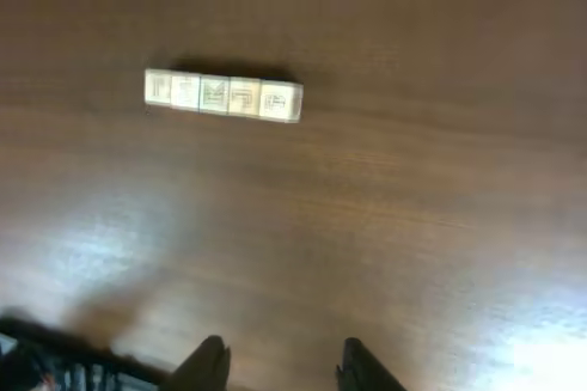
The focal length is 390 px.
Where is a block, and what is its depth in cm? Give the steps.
Location: (243, 87)
Edges: (243, 115), (245, 78)
Size in the image = √((245 - 243)² + (115 - 78)²) = 37 px
Actual size ≈ 3.2 cm
Depth = focal length × actual size / size in the image = 390 × 3.2 / 37 = 33.7 cm
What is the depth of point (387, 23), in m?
0.319
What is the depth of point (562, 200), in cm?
30.4
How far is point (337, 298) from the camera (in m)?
0.387
